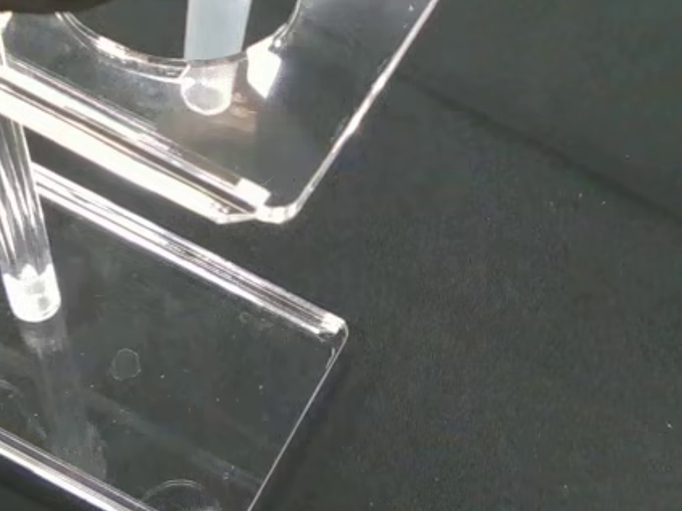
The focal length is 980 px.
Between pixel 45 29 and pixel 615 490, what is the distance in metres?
0.257

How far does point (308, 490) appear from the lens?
1.080ft

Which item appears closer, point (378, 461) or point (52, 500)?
point (52, 500)

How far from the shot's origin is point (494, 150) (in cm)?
41.7

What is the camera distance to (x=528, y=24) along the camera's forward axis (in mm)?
457

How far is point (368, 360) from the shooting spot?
35.7 centimetres

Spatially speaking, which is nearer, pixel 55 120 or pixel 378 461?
pixel 55 120

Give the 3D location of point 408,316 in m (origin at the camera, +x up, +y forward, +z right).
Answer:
(-0.023, 0.369, 0.026)

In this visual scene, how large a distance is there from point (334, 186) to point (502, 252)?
0.236 ft

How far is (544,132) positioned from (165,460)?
214 millimetres

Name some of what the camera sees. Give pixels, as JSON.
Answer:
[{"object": "funnel stem", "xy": [216, 2]}]

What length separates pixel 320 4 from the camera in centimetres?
18.7

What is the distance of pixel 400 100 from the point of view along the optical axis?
0.423m

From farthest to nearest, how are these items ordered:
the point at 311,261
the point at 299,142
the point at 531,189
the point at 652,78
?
the point at 652,78 → the point at 531,189 → the point at 311,261 → the point at 299,142

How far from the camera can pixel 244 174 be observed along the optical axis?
165 mm

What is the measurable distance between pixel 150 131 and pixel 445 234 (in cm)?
23.6

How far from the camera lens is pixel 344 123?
0.173 meters

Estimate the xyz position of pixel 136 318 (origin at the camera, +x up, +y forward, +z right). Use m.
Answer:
(-0.022, 0.352, -0.073)
